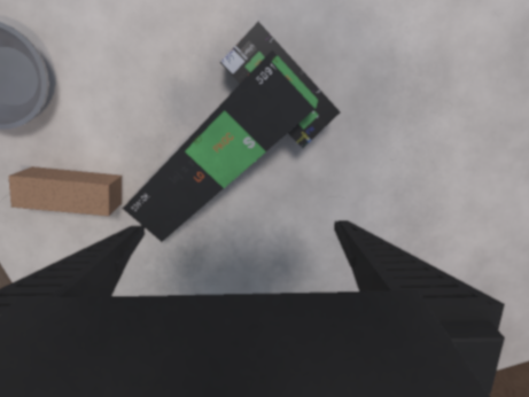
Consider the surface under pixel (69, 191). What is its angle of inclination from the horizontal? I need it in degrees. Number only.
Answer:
0
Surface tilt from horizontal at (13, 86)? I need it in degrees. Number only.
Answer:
0
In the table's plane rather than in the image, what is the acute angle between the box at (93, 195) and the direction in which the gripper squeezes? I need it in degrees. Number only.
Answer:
8
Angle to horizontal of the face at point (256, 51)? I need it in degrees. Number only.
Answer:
0
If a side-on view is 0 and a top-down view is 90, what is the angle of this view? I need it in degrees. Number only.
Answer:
72
